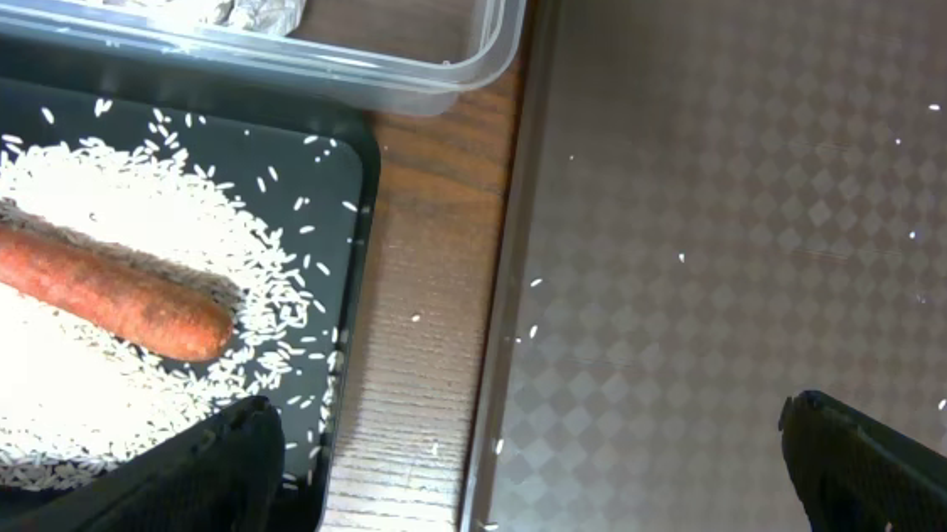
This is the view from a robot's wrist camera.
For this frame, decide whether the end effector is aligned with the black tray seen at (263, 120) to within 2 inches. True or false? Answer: false
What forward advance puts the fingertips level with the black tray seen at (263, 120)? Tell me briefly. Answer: Close to 6.7 inches.
